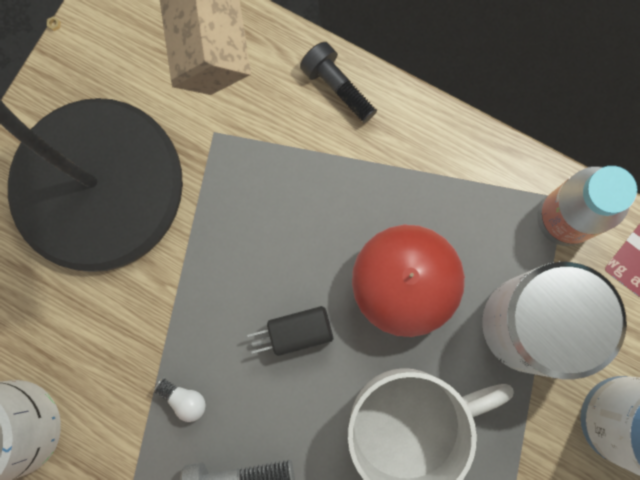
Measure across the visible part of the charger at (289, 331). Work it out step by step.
Real size ≈ 2.7 cm
Edges: (285, 316), (294, 351)
Size in the image = sqrt((294 - 285)^2 + (351 - 316)^2) = 36 px
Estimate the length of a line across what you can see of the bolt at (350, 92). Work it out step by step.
Real size ≈ 7.1 cm
Edges: (309, 51), (373, 115)
Size in the image = sqrt((373 - 309)^2 + (115 - 51)^2) = 91 px
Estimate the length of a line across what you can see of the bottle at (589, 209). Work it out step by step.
Real size ≈ 4.3 cm
Edges: (573, 176), (601, 233)
Size in the image = sqrt((601 - 573)^2 + (233 - 176)^2) = 64 px
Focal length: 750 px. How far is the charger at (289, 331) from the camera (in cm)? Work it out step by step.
Distance = focal length * real size / size in the image = 750 * 2.7 / 36 = 56.3 cm
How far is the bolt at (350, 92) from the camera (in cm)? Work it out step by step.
Distance = focal length * real size / size in the image = 750 * 7.1 / 91 = 58.5 cm
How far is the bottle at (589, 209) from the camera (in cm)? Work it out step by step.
Distance = focal length * real size / size in the image = 750 * 4.3 / 64 = 50.4 cm
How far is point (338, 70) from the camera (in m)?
0.593
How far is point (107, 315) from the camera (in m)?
0.599
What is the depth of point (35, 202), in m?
0.596
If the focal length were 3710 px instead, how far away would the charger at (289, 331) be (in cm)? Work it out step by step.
Distance = focal length * real size / size in the image = 3710 * 2.7 / 36 = 278.2 cm
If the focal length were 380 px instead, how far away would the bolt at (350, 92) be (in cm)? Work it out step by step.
Distance = focal length * real size / size in the image = 380 * 7.1 / 91 = 29.6 cm
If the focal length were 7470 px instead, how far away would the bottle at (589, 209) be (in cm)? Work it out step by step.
Distance = focal length * real size / size in the image = 7470 * 4.3 / 64 = 501.9 cm
